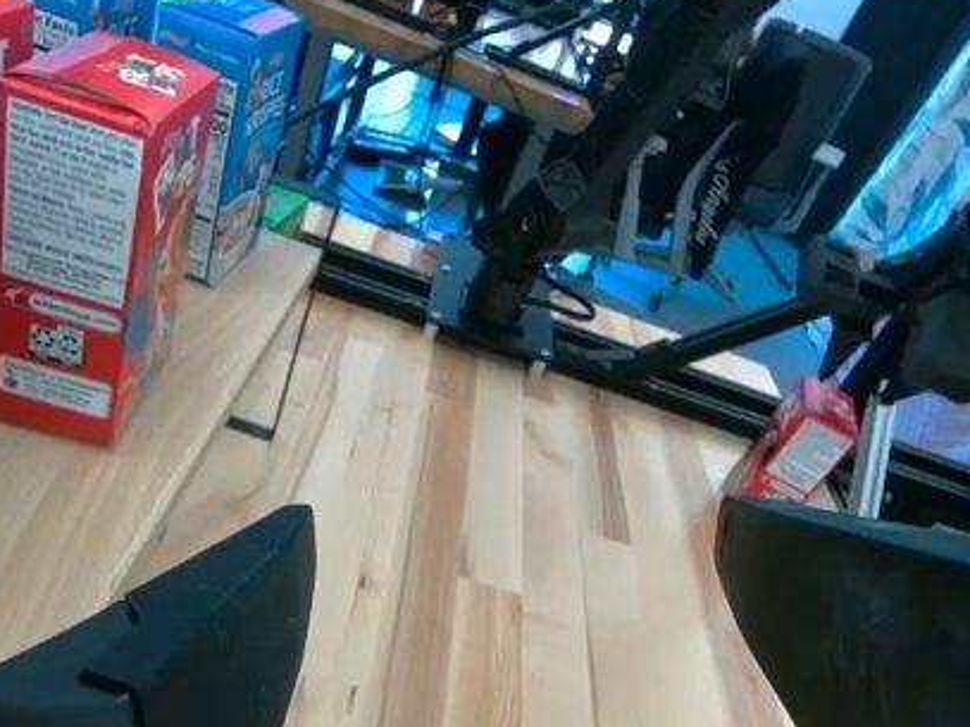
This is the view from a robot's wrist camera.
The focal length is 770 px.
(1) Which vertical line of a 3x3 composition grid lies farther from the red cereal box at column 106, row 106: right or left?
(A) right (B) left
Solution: (A) right
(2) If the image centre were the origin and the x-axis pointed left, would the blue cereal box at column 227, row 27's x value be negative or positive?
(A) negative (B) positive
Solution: (B) positive
